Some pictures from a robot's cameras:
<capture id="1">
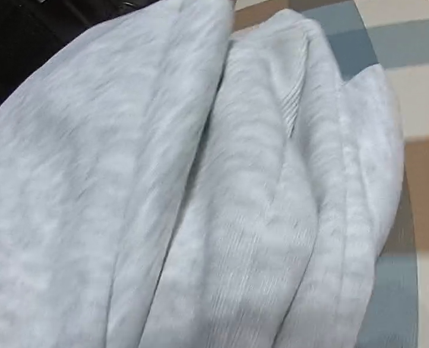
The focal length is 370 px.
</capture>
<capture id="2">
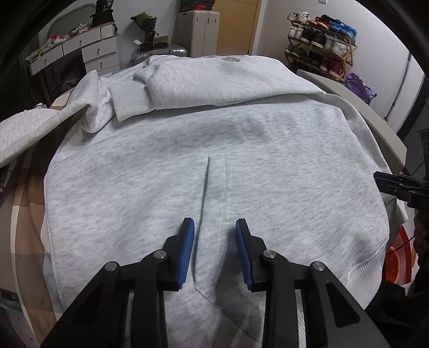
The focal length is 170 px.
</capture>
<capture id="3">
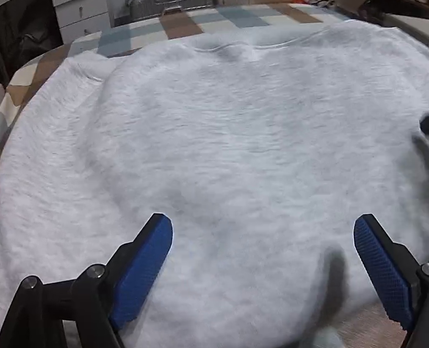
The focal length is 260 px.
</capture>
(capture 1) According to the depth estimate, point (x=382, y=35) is 219 millimeters from the camera.
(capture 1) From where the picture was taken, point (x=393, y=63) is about 195 millimeters away.
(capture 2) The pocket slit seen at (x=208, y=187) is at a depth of 124 millimeters.
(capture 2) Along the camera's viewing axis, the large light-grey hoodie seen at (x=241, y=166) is 147 millimeters out.
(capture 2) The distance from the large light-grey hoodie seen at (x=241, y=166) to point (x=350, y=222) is 119 millimeters.
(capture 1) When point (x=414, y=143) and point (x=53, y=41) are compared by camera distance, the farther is point (x=53, y=41).
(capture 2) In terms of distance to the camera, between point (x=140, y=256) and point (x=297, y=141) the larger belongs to point (x=297, y=141).
